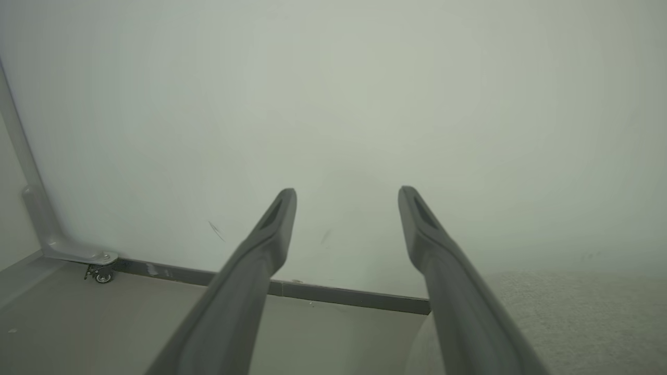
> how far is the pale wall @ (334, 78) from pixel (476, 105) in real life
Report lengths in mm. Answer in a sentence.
They're about 242 mm apart.
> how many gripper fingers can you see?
two
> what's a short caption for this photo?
gripper facing a blank wall
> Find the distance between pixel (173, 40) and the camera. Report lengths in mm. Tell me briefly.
Maybe 459 mm.
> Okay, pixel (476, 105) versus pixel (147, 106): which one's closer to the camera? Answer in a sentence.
That would be pixel (476, 105).
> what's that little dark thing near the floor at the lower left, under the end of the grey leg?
it looks like a small caster wheel.
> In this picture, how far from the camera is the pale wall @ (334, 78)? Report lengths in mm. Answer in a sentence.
I'd estimate 447 mm.
